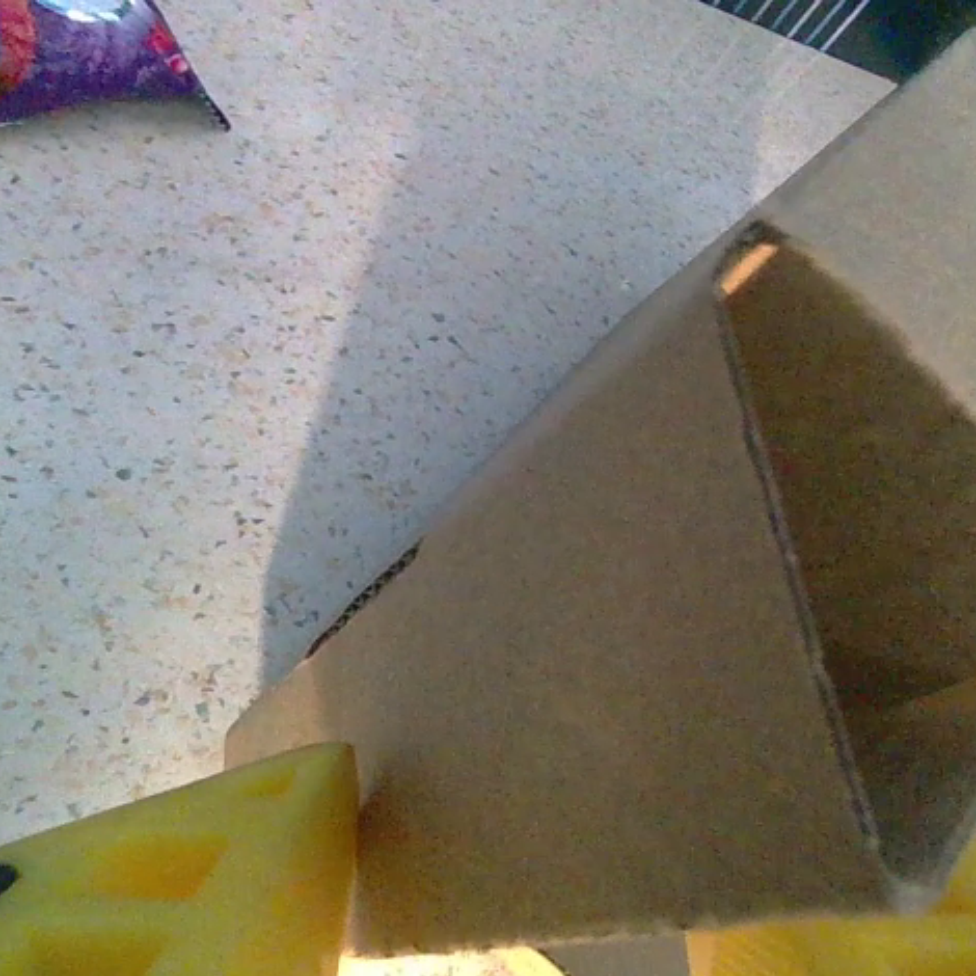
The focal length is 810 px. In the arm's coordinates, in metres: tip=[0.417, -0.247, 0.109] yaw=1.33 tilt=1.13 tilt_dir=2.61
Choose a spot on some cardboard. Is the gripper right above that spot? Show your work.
Cardboard: at (709, 665)
Going straight down, the gripper lands at: (277, 887)
Gap right in the image ≈ -0.012 m (measured parallel to the ground, though from here the point appears right of the landing spot)
Gap up in the image ≈ -0.002 m
Image right, in the arm's axes = (cos(yaw), sin(yaw)) = (cos(1.33), sin(1.33)) = (0.238, 0.971)
Image up, in the arm's axes = (-sin(yaw), cos(yaw)) = (-0.971, 0.238)
Move = gap right × image right + gap up × image up = -0.012 × (0.238, 0.971) + (-0.002) × (-0.971, 0.238) = (-0.001, -0.012) m
New position = tip + move = (0.417, -0.247) + (-0.001, -0.012) = (0.416, -0.259) m
Length of the move = √((-0.001)² + (-0.012)²) = 0.012 m
Lined up (within 0.02 m)? 0.012 < 0.02, so yes
